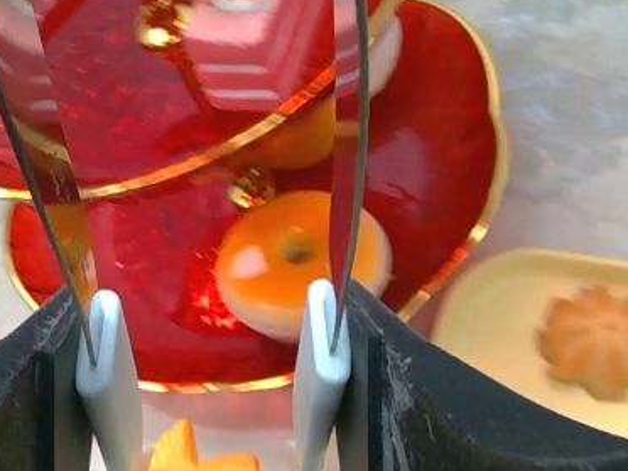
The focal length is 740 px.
Query: camera to the point at (188, 249) distance pls
Use inches.
Result: Around 13.6 in.
Query: camera to the point at (54, 397) distance pls
Use inches.
Result: Around 3.9 in.
Query: camera to the point at (269, 411) distance pls
Use inches.
Result: Around 11.9 in.
Query: camera to the point at (235, 75) distance pls
Use inches.
Result: Around 8.8 in.
Query: camera to the point at (586, 252) distance pls
Use inches.
Result: Around 12.2 in.
Query: camera to the point at (517, 267) distance pls
Use inches.
Result: Around 12.1 in.
Query: Is the gap between the camera and the point at (578, 375) smaller than 5 in? Answer yes or no.
Result: no
Query: How far would I have to move to get from the point at (188, 249) to the point at (578, 375) in a straight line (inches)?
Result: ~6.8 in
